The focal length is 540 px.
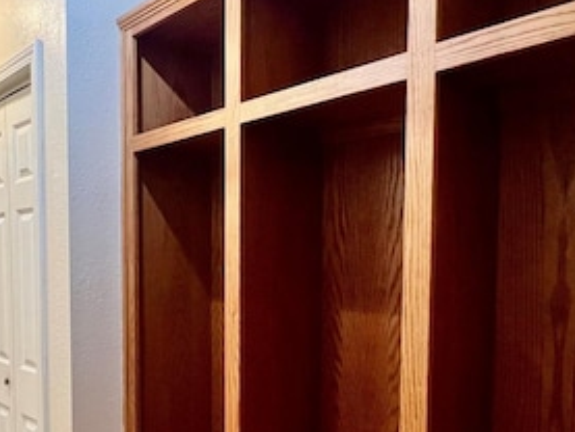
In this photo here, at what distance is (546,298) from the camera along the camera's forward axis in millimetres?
1271

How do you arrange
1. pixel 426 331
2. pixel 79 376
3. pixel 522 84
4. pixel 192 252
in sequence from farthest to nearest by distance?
pixel 192 252 → pixel 79 376 → pixel 522 84 → pixel 426 331

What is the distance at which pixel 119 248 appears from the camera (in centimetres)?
163

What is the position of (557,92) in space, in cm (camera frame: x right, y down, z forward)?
(49, -22, 127)

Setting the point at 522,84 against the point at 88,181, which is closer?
the point at 522,84

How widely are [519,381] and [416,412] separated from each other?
0.34 metres

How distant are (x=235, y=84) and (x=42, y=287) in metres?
0.85

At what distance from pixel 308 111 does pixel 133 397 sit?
96cm

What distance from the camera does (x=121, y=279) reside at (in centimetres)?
162

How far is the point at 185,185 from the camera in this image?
1754 millimetres

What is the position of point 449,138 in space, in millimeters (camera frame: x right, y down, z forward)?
(269, -129, 1128)

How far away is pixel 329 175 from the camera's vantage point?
1543 millimetres

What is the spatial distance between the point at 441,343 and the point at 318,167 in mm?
619

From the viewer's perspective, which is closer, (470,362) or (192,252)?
(470,362)

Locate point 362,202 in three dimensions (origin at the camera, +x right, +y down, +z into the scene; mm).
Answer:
(165, -23, 1484)

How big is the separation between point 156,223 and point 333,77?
2.35 feet

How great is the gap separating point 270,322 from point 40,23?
46.8 inches

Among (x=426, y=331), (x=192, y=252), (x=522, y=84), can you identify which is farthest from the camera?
(x=192, y=252)

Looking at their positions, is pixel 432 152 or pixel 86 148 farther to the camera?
pixel 86 148

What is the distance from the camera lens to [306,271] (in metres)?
1.48

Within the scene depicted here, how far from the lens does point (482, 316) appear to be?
4.13 ft

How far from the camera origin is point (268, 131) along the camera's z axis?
54.6 inches

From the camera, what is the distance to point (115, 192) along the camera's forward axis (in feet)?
5.40
